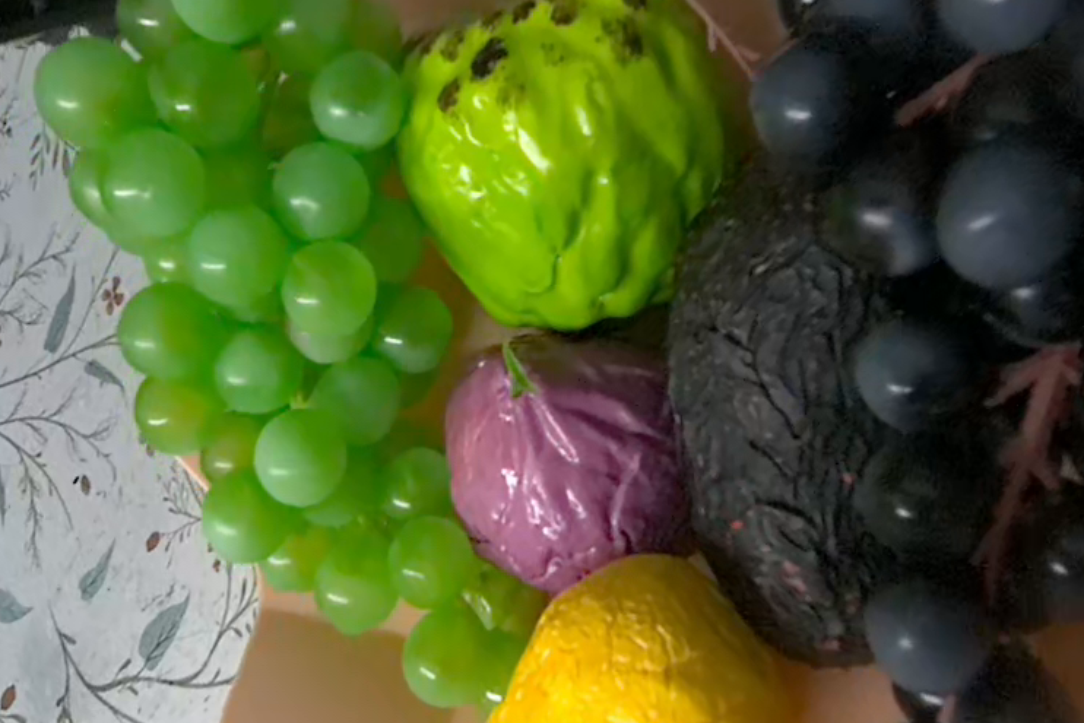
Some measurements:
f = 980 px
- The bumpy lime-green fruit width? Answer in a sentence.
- To grasp the bumpy lime-green fruit, the gripper must open about 0.060 m.
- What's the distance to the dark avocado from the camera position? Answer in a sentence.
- From the look of it, the dark avocado is 0.167 m from the camera.
